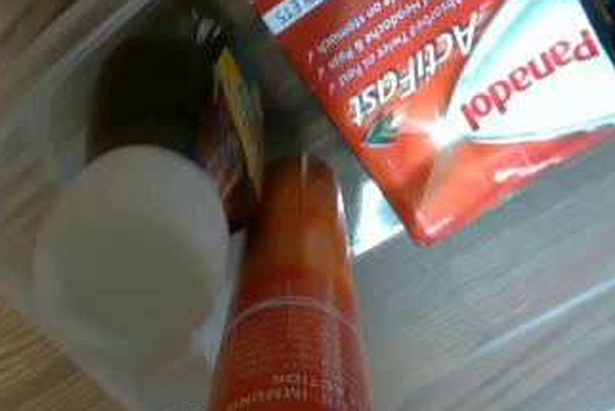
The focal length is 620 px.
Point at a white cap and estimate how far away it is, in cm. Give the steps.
Location: (134, 234)
Edges: (83, 340), (190, 161)
Size in the image = sqrt((190 - 83)^2 + (340 - 161)^2) = 209 px
Physical size: about 3.4 cm
Distance from the camera = focal length * physical size / size in the image = 620 * 3.4 / 209 = 10.1 cm
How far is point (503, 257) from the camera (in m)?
0.23
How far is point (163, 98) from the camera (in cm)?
11.8
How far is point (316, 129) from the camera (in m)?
0.20
